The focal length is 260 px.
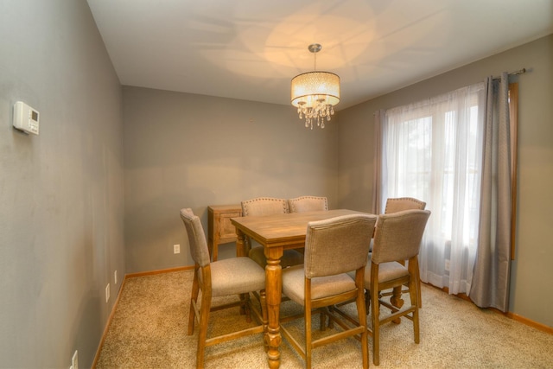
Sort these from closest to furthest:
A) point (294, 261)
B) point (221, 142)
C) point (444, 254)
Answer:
1. point (294, 261)
2. point (444, 254)
3. point (221, 142)

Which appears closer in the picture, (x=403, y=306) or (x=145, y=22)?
(x=145, y=22)

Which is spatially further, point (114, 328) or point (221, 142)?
point (221, 142)

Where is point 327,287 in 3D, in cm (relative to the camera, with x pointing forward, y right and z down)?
(162, 32, 64)

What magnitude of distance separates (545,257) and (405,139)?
1735 millimetres

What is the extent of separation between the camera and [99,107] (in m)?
2.02

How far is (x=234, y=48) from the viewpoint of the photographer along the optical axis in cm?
230

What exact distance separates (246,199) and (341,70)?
2137 mm

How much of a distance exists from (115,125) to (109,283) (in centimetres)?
154

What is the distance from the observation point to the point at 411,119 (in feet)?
10.4

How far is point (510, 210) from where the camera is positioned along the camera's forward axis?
7.46ft

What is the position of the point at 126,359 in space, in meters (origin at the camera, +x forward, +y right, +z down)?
(1.78, -1.03, 1.20)

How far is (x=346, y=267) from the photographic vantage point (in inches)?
62.7

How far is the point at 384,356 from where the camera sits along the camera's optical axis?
180 centimetres

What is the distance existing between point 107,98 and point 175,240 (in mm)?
1904

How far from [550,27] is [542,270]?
6.30 feet

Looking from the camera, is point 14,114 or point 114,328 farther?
point 114,328

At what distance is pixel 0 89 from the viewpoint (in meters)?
0.76

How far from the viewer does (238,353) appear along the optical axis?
183cm

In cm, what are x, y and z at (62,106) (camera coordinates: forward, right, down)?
(125, -103, -38)

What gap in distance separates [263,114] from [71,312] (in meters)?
3.28

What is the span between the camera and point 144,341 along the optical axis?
197cm

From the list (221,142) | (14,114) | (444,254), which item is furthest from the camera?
(221,142)
